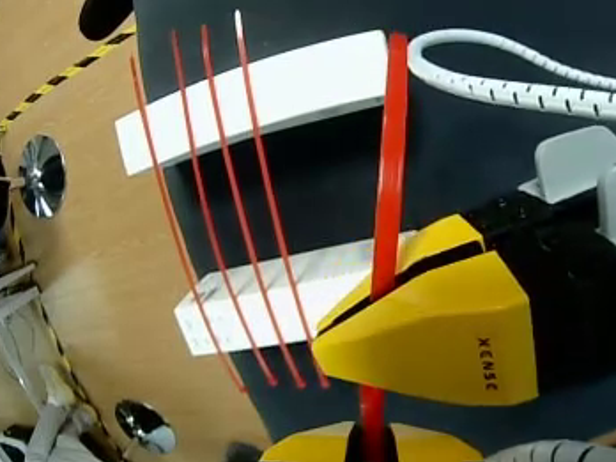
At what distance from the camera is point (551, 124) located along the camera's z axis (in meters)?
0.382

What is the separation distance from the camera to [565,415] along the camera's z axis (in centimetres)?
47.2

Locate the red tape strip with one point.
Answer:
(388, 181)

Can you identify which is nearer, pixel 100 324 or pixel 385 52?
pixel 385 52

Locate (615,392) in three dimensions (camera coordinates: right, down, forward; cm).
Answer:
(52.7, 27.9, 44.6)

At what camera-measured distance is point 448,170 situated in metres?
0.420

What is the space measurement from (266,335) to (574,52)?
0.511 meters

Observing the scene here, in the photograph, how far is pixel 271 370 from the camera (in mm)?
521

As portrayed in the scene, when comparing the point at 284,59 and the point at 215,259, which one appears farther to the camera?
the point at 215,259

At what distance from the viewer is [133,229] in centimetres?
135.5

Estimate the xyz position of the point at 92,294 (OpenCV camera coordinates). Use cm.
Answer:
(-98.8, 25.7, 148.4)

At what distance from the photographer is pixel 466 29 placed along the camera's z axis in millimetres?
373

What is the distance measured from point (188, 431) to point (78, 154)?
1353mm

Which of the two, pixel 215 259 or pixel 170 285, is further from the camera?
pixel 170 285

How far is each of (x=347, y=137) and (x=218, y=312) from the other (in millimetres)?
243

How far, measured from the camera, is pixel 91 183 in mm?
1349

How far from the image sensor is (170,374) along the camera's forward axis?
4.956ft

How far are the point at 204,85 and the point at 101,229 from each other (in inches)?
51.39
